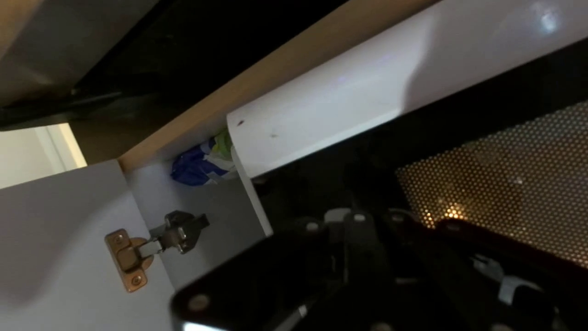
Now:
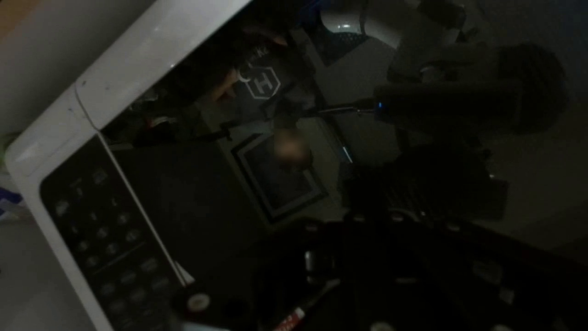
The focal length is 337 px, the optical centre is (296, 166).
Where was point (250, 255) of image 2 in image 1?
on the gripper
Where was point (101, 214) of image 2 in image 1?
[304, 210]
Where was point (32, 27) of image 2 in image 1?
[285, 74]
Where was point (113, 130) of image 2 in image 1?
[326, 152]
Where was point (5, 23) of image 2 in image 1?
[270, 73]
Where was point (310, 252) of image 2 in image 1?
on the gripper
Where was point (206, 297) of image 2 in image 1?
on the gripper
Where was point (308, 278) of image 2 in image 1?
on the gripper
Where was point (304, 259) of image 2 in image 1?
on the gripper
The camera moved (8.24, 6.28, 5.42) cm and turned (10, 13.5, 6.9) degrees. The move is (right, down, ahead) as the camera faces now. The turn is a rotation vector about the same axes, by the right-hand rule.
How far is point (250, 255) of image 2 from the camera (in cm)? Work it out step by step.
Match in image 1: it moves with the camera, so can't triangulate
Depth ≈ 10.4 cm
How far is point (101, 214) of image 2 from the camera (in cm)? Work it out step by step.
Match in image 1: (304, 210)
Lens distortion: small
Corrected for the turn = (304, 210) rotated by (-10, -13.5, -6.9) degrees = (232, 277)
Disparity in x = 232 − 101 = 131 px
Pixels from centre = 232 − 296 = -64 px
Depth = (focal length × move right − pixels from centre × move ahead) ÷ disparity = (337 × 8.24 − (-64) × 5.42) ÷ 131 = (2776.88 − (-346.88)) ÷ 131 = 3123.76 ÷ 131 = 23.8 cm
